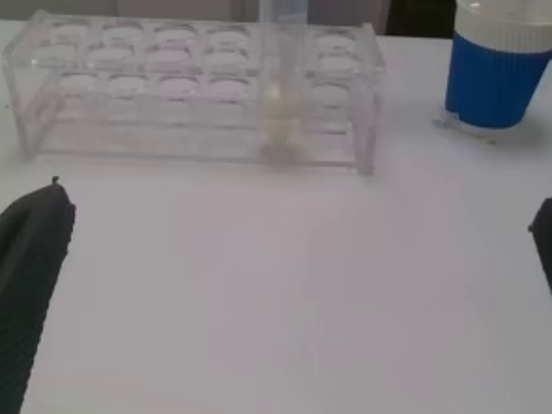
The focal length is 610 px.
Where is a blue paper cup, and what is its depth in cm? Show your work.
Location: (511, 19)
Edge pixels: (451, 51), (547, 62)
Size in the image = sqrt((547 - 451)^2 + (62 - 51)^2) = 97 px
True size: about 6.5 cm
Distance from the camera = focal length * true size / size in the image = 610 * 6.5 / 97 = 40.9 cm
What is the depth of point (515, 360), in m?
0.295
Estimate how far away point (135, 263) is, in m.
0.341
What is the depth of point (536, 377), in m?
0.287
